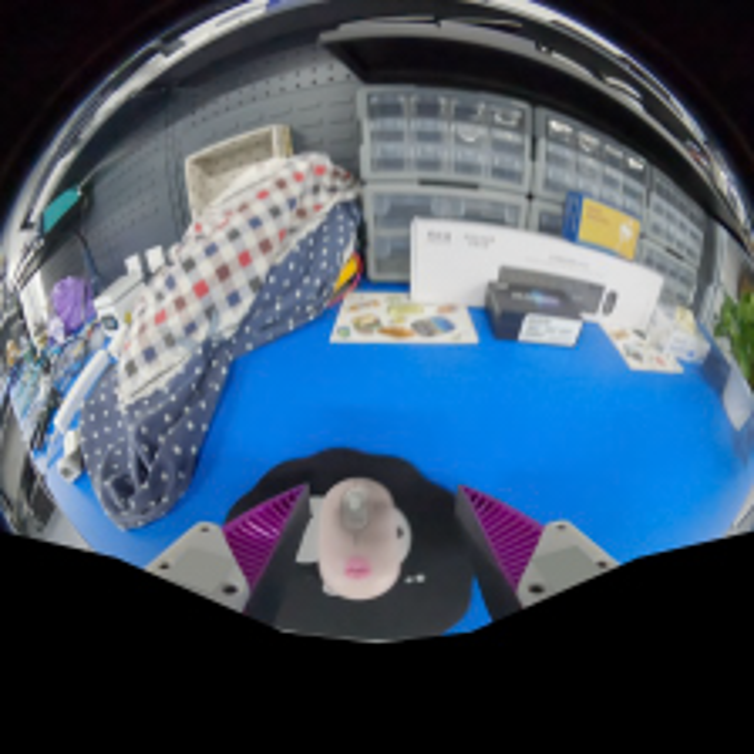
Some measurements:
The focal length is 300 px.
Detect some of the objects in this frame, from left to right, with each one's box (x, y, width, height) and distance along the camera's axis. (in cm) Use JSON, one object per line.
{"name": "polka dot cloth", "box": [81, 202, 279, 326], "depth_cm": 22.3}
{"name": "checkered cloth", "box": [118, 155, 239, 249], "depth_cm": 32.8}
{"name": "black mat", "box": [226, 448, 245, 192], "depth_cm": 17.3}
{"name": "mannequin head", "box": [316, 478, 91, 121], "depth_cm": 19.1}
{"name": "sticker sheet", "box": [330, 293, 148, 54], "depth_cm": 46.0}
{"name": "black box", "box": [485, 269, 97, 78], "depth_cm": 38.0}

